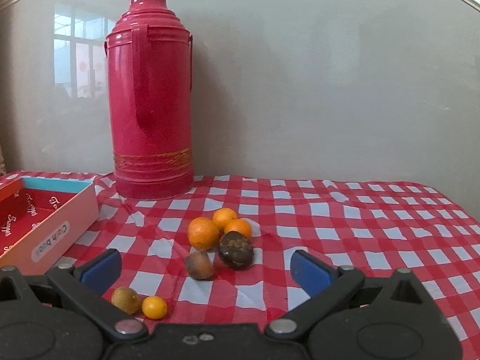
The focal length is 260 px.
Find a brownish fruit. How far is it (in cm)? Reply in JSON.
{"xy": [199, 266], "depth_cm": 24.2}
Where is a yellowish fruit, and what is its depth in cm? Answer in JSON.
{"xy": [154, 307], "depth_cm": 19.9}
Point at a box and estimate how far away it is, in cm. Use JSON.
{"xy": [29, 221], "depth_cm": 34.7}
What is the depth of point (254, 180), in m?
0.504
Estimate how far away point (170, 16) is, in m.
0.349
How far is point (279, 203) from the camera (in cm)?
40.8
